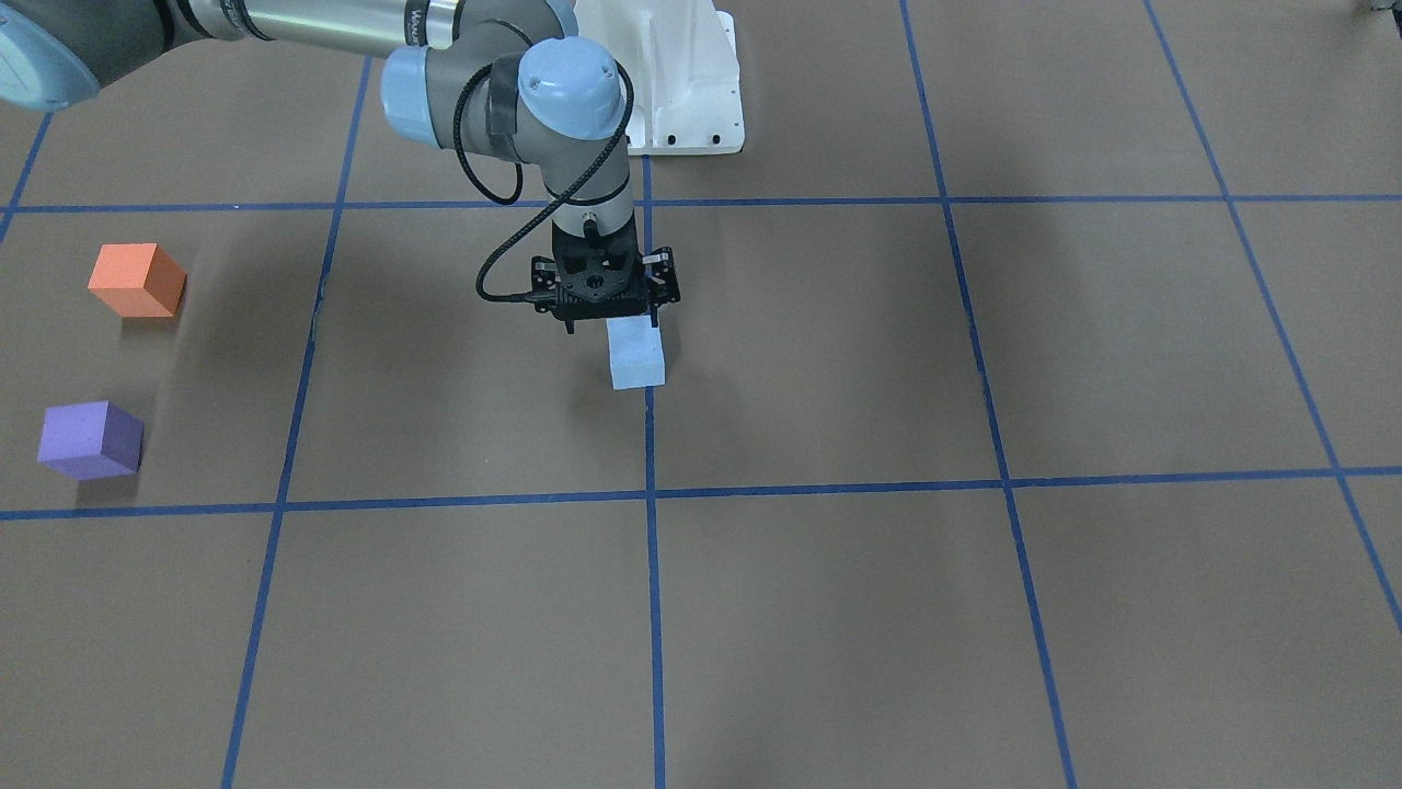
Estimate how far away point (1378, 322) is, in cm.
97.2
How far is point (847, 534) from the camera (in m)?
0.83
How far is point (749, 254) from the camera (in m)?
0.97
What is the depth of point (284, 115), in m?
1.03
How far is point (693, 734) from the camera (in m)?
0.73
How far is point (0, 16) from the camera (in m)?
0.59
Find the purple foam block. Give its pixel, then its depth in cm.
(90, 439), 76.6 cm
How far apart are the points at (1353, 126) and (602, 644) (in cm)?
130.3
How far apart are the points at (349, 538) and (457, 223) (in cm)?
41.5
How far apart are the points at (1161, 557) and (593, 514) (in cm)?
62.7
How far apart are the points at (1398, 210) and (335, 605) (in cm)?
145.7
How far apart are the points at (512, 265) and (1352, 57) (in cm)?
133.0
